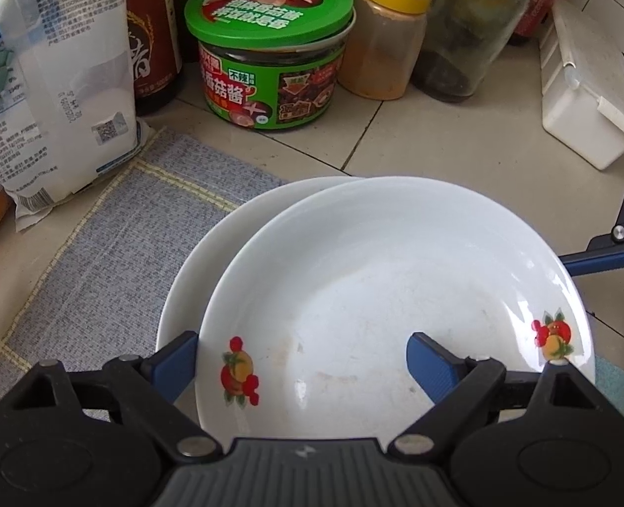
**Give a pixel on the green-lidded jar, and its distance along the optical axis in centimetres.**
(270, 49), 16.9 cm

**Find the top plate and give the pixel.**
(384, 293)

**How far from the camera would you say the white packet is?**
It's 14.0 cm away.

